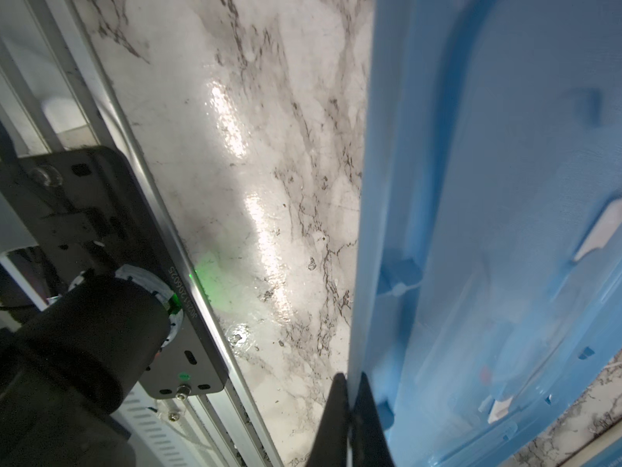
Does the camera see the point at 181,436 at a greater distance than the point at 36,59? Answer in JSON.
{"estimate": true}

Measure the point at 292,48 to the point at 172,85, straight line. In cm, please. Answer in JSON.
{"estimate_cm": 6.7}

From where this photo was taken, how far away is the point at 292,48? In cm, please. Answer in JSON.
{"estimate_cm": 13.9}

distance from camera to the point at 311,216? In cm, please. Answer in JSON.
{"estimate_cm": 17.6}

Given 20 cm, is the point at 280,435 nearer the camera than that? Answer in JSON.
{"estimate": false}

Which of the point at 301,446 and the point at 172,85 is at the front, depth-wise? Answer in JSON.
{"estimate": "point at 301,446"}

